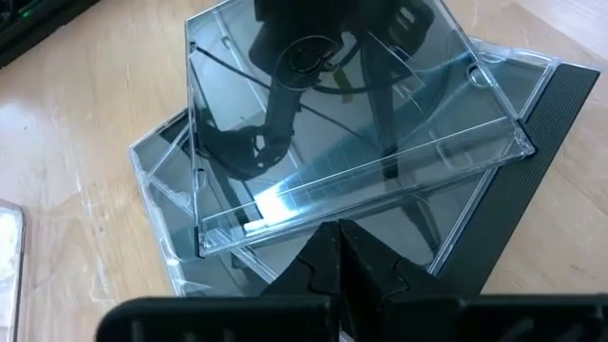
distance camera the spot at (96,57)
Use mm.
Its depth is about 229 millimeters.
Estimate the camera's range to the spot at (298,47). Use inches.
Somewhere near 6.3 inches.
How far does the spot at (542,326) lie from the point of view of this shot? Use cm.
Its depth is about 3.6 centimeters.
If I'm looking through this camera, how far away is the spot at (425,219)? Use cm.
The spot at (425,219) sits about 11.5 centimeters away.
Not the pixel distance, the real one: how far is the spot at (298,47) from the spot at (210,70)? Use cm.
Straight line: 5.2 centimeters.
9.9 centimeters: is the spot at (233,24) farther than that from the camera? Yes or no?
yes
